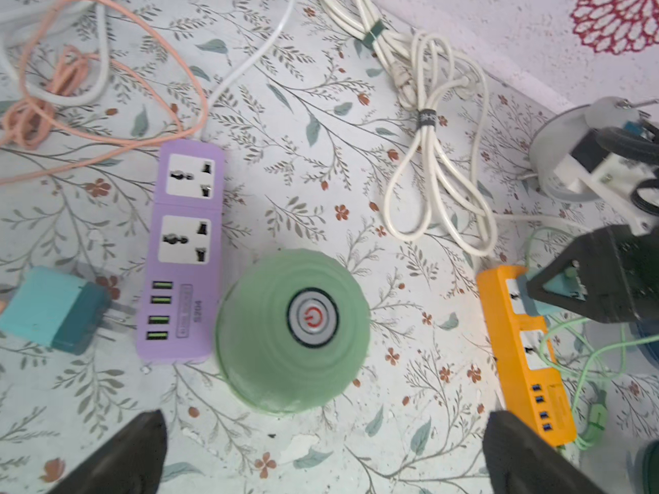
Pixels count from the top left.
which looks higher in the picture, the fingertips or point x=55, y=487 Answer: the fingertips
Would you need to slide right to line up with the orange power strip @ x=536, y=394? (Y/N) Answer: Y
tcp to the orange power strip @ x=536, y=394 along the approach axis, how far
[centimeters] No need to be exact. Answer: approximately 15 centimeters
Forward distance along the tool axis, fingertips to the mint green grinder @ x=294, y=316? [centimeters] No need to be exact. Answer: approximately 7 centimeters
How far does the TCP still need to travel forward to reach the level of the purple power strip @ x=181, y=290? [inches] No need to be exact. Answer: approximately 5 inches
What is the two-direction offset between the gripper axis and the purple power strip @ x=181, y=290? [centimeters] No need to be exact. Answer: left by 10 centimeters, down by 5 centimeters
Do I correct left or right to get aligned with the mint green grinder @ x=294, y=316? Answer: left
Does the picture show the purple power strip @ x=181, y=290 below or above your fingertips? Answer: above
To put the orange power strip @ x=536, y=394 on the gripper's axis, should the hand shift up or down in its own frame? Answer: down
